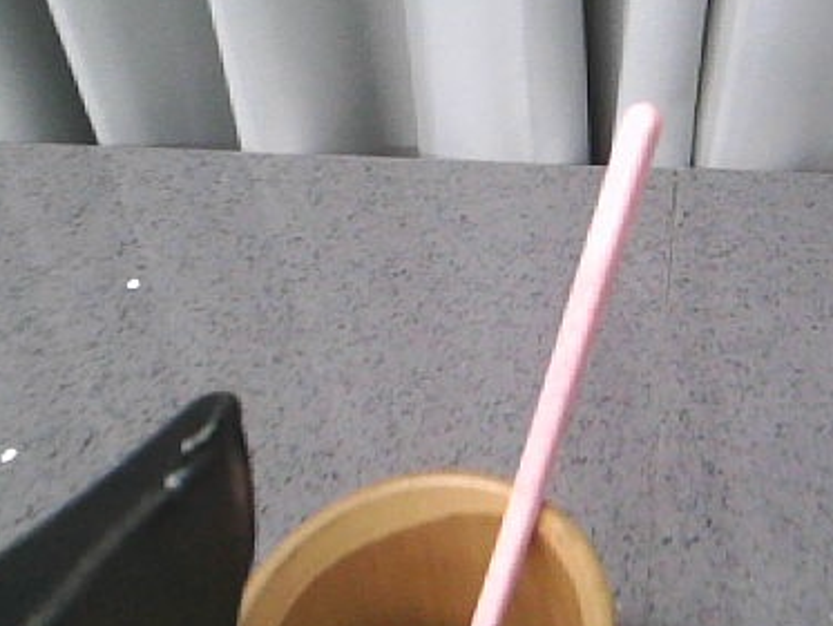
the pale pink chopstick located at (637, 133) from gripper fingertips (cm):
12.1
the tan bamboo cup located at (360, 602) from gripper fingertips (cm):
16.3
